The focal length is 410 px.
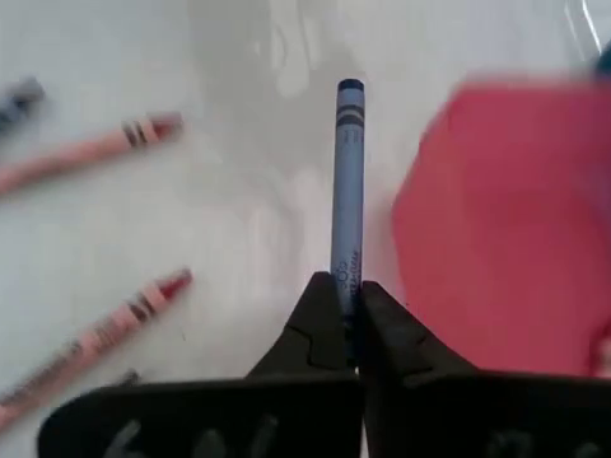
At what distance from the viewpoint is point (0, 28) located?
0.178 m

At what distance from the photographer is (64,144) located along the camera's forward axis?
16.9 cm

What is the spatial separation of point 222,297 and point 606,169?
190 mm

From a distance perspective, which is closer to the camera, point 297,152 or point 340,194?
point 340,194

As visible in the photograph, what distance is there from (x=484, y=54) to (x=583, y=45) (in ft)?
0.213

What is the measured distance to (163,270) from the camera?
0.532 ft

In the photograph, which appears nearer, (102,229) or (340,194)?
(340,194)

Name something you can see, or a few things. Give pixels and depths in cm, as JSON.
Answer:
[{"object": "blue crayon", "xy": [345, 191], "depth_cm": 10.5}]

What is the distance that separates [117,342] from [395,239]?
0.118 meters

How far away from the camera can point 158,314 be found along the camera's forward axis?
15.8 centimetres

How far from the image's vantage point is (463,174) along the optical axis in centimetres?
18.5

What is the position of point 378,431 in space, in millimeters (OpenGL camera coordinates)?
(14, -38, -76)

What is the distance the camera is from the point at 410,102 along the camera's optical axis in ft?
0.663

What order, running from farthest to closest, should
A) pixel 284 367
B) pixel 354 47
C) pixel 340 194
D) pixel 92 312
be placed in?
pixel 354 47, pixel 92 312, pixel 340 194, pixel 284 367

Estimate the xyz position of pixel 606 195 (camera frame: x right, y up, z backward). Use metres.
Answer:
(0.150, 0.017, -0.202)

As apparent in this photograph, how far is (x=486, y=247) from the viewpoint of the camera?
188mm

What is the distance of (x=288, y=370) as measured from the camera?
0.198 ft

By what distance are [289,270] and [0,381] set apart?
109 millimetres
